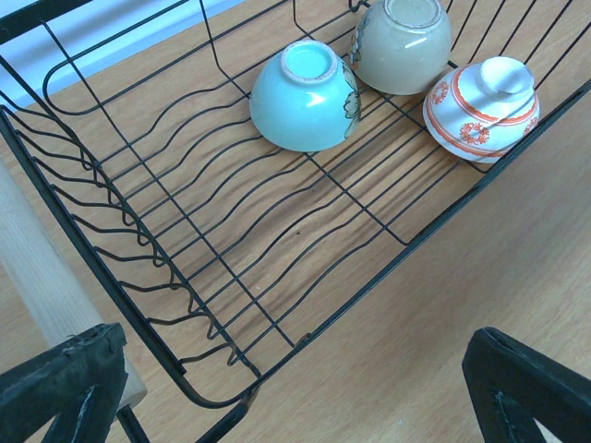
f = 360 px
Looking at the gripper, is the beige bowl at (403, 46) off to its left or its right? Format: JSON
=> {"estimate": "right"}
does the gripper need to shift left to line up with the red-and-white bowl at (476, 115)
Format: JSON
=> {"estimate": false}
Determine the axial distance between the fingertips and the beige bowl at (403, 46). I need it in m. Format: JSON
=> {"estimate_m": 0.328}
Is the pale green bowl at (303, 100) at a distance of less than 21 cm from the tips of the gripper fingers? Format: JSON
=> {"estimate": false}
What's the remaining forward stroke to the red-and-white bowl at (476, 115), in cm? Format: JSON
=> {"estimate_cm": 27.5}
